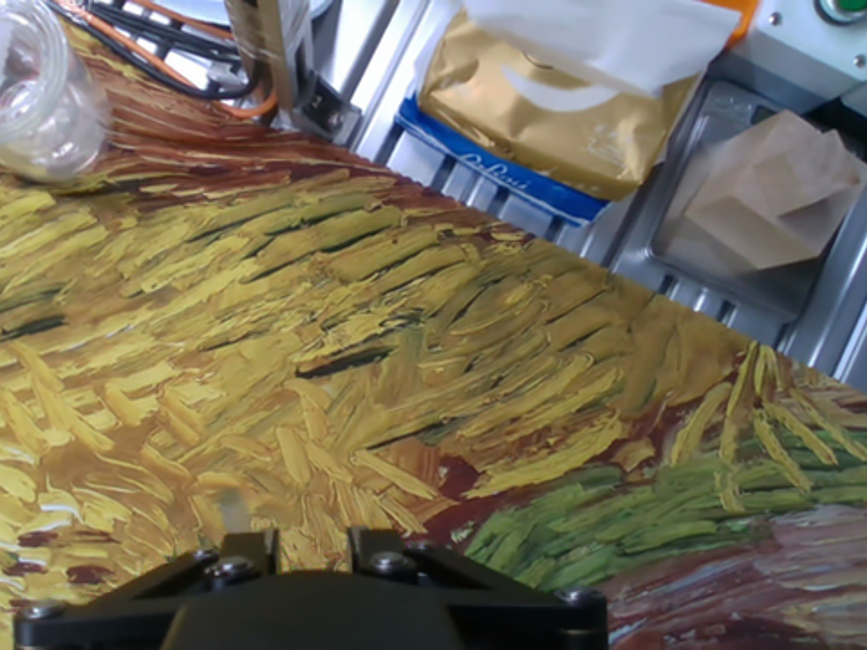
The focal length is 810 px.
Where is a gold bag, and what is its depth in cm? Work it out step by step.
Position in the image: (595, 147)
Edges: (426, 76), (663, 142)
Size in the image = √((663 − 426)² + (142 − 76)²) = 246 px
Physical size ≈ 13.1 cm
Depth = focal length × physical size / size in the image = 810 × 13.1 / 246 = 43.1 cm
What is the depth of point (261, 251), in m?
0.518
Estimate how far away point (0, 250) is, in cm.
51.7
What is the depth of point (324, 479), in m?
0.509
